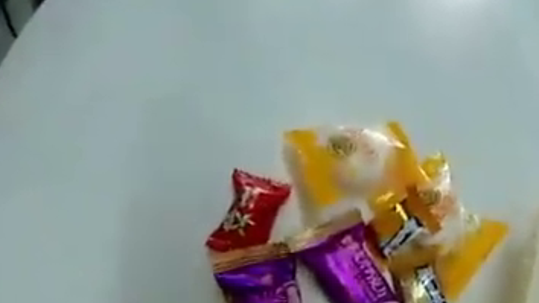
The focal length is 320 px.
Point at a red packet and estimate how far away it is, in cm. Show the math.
Location: (259, 197)
Edge pixels: (235, 249), (263, 178)
Size in the image = sqrt((263 - 235)**2 + (249 - 178)**2) = 76 px
Physical size ~ 3.8 cm
Distance from the camera = focal length * physical size / size in the image = 320 * 3.8 / 76 = 16.0 cm
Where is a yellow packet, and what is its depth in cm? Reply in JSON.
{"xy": [341, 163], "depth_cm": 15.4}
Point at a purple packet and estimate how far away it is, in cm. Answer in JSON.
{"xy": [256, 277], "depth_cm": 13.5}
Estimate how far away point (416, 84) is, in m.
0.211
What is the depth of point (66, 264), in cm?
14.5
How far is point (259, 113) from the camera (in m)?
0.192
